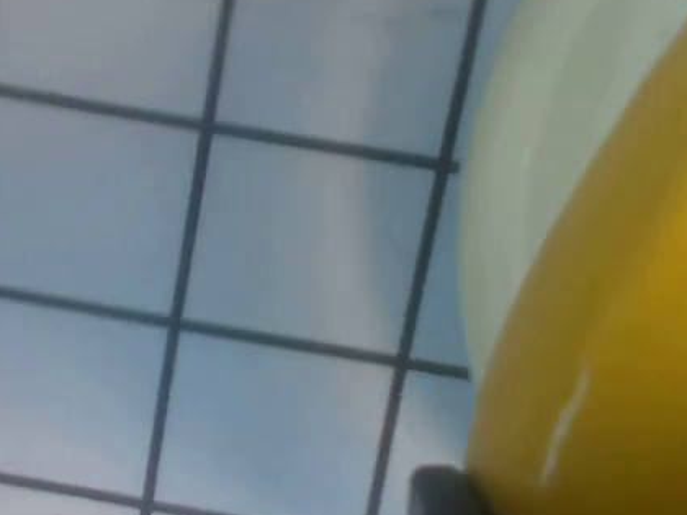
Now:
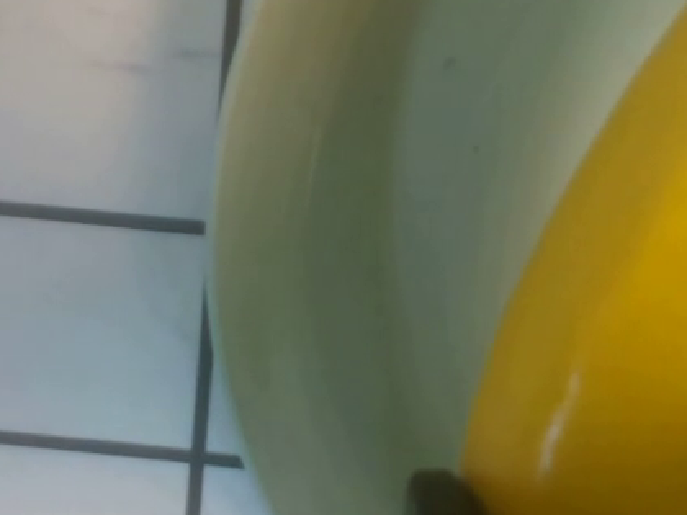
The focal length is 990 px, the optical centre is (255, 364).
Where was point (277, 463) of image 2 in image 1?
[473, 368]
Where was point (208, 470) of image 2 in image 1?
[407, 374]
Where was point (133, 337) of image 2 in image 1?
[354, 257]
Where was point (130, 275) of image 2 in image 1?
[356, 205]
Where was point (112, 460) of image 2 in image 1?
[325, 361]
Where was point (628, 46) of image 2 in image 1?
out of view
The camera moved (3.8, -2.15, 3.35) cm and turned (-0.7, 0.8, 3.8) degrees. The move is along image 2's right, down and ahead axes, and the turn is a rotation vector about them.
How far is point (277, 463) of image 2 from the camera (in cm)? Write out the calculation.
In image 1: (473, 368)
Lens distortion: small
Corrected for the turn = (473, 368) rotated by (0.7, -0.8, -3.8) degrees = (458, 342)
Parallax in x = 458 − 277 = 181 px
Pixels from centre = 458 − 255 = 203 px
Depth = (focal length × move right − pixels from centre × move ahead) ÷ parallax = (990 × 3.8 − 203 × 3.35) ÷ 181 = (3762 − 680.05) ÷ 181 = 3081.95 ÷ 181 = 17.0 cm
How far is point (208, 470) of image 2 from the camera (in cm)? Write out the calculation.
In image 1: (407, 374)
Lens distortion: small
Corrected for the turn = (407, 374) rotated by (0.7, -0.8, -3.8) degrees = (393, 352)
Parallax in x = 393 − 208 = 185 px
Pixels from centre = 393 − 255 = 138 px
Depth = (focal length × move right − pixels from centre × move ahead) ÷ parallax = (990 × 3.8 − 138 × 3.35) ÷ 185 = (3762 − 462.3) ÷ 185 = 3299.7 ÷ 185 = 17.8 cm
